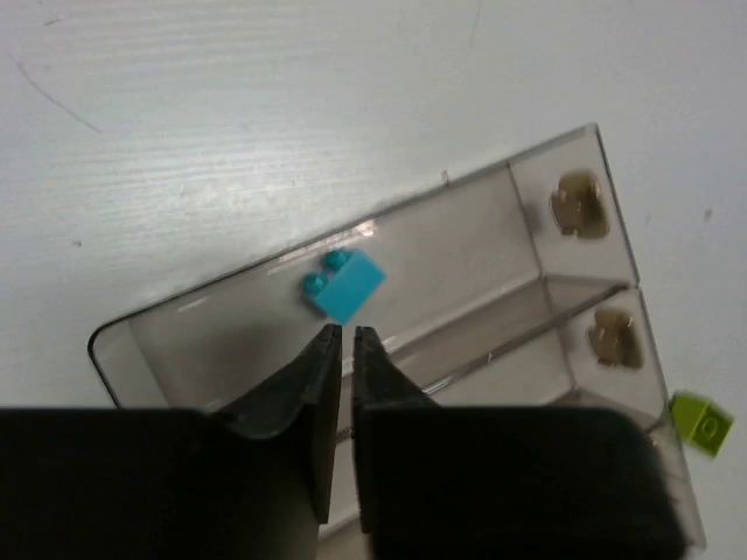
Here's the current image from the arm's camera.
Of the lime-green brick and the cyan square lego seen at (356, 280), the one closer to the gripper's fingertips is the cyan square lego.
